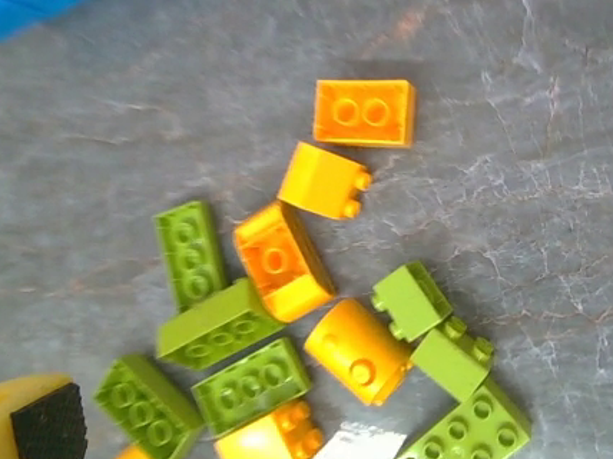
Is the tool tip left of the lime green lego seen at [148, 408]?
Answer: No.
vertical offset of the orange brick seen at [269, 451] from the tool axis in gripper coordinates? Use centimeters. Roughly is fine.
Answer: The gripper should go 17 centimeters down.
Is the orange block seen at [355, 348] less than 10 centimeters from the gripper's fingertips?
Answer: No.
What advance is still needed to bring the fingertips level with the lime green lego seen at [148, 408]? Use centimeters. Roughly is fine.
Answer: Close to 16 centimeters.
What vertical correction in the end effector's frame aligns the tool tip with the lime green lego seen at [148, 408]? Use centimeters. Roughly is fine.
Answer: You'd move 18 centimeters down.
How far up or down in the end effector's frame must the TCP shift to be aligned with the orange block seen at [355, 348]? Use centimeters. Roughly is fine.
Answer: It's 12 centimeters down.
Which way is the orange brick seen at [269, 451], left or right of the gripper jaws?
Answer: left
